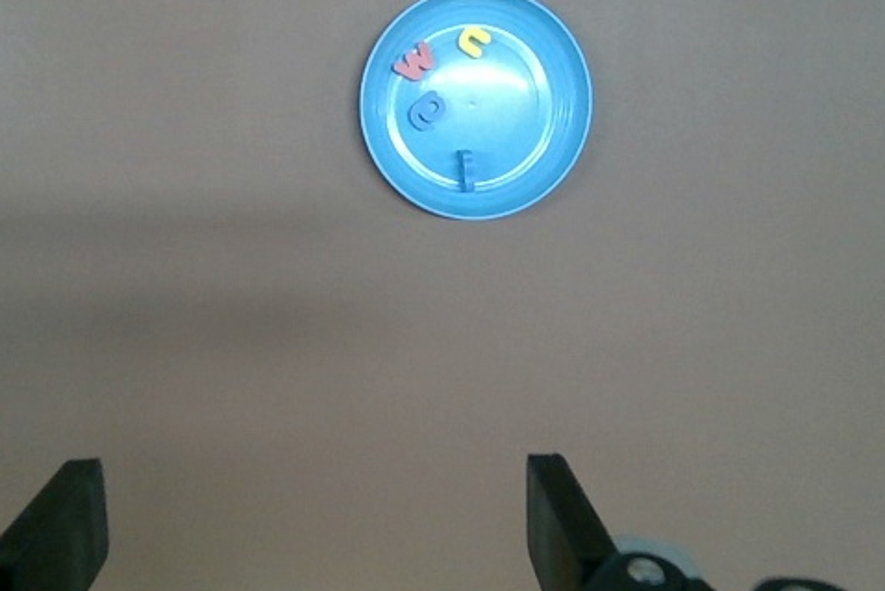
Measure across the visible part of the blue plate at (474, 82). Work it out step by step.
True span: about 19.7 cm
Opposite edges: (360, 103), (591, 103)
Span in pixels = 591 - 360 = 231 px
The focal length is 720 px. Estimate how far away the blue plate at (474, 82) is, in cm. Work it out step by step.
Distance = focal length * true span / span in pixels = 720 * 19.7 / 231 = 61.4 cm
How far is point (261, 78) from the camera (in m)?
0.630
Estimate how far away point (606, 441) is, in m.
0.669
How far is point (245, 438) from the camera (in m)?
0.673
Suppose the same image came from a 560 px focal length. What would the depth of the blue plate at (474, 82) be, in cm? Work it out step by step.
Distance = focal length * true span / span in pixels = 560 * 19.7 / 231 = 47.8 cm
